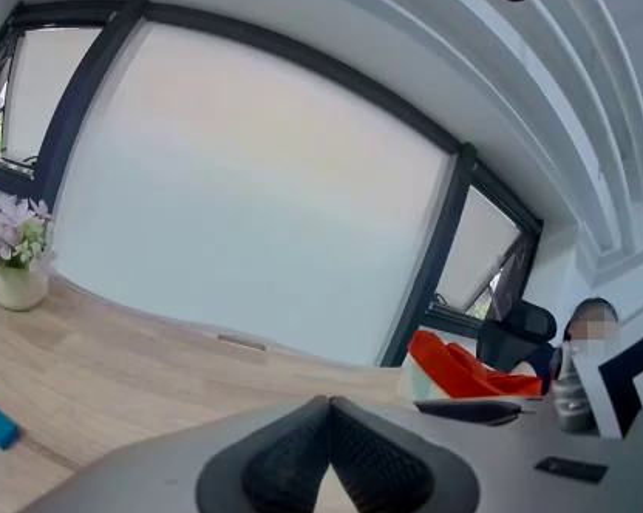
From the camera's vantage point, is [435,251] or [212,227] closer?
[212,227]

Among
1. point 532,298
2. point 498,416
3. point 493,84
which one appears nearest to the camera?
point 498,416

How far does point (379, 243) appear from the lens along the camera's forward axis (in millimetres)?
1011

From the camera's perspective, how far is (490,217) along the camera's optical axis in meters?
1.292

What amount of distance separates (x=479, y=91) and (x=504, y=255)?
122.9 cm

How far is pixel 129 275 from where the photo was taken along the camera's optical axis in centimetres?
72.6

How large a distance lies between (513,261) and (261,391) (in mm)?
1811

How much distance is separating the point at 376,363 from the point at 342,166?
0.940 metres

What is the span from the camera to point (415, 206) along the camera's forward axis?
1046 mm

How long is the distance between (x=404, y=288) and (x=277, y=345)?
72.6 centimetres

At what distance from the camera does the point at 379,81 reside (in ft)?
2.821

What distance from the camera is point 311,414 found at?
0.085 meters

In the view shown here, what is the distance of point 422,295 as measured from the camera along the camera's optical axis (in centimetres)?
100.1

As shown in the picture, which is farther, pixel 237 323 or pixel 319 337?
pixel 319 337

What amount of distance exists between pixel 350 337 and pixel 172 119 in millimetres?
1156

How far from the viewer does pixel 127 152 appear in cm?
68.1

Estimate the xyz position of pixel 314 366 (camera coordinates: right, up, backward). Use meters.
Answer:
(-0.017, -0.267, -0.525)

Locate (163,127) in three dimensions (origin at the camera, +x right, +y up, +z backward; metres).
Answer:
(-0.578, 0.485, -0.711)

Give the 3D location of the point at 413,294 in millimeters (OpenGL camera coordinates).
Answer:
(431, -174, -1035)

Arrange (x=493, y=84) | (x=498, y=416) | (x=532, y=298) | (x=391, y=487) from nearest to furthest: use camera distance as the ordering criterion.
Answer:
(x=391, y=487) < (x=498, y=416) < (x=493, y=84) < (x=532, y=298)

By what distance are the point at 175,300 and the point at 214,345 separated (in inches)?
18.21

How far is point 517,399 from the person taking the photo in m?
0.106

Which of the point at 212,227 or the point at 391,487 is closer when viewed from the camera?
the point at 391,487
